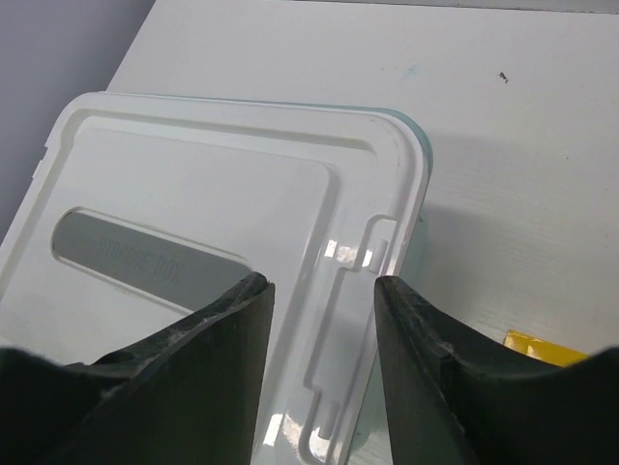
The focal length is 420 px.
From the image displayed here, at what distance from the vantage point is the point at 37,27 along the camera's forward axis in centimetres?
56.0

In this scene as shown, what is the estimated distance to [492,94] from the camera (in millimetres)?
352

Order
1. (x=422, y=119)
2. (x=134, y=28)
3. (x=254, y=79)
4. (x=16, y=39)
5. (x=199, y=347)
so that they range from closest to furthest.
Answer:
1. (x=199, y=347)
2. (x=422, y=119)
3. (x=254, y=79)
4. (x=16, y=39)
5. (x=134, y=28)

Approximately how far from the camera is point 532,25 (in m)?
0.356

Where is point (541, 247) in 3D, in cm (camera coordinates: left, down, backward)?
(-17.1, 1.1, -29.9)

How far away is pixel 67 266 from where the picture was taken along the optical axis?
0.919 feet

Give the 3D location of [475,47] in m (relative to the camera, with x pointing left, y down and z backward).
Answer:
(-0.153, -0.169, -0.374)

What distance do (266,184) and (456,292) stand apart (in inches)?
6.93

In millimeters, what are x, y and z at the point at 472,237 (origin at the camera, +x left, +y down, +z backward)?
(-129, 4, -323)

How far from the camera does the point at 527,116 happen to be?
33.3 cm

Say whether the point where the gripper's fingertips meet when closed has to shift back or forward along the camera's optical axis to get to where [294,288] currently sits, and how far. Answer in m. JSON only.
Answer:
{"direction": "forward", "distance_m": 0.051}

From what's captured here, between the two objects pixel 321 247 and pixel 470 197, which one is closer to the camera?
pixel 321 247

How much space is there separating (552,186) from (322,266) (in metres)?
0.217

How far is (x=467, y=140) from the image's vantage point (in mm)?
349

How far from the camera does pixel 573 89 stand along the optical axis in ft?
1.062

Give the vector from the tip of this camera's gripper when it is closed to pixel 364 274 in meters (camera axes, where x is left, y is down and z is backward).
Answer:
(-0.021, 0.002, -0.040)

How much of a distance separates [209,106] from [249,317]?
19.7cm

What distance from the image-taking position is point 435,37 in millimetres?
396

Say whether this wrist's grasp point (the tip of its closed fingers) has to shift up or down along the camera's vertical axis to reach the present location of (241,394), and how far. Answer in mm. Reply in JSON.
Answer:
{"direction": "down", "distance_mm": 21}

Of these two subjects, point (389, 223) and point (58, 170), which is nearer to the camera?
point (389, 223)

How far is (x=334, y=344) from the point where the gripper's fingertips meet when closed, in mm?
49

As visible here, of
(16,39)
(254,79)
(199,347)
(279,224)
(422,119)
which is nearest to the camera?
(199,347)

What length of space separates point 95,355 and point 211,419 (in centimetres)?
20.4

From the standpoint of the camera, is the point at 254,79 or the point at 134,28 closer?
the point at 254,79

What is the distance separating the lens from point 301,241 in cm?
20.7

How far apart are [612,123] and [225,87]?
395mm

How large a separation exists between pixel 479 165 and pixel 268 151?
192 millimetres
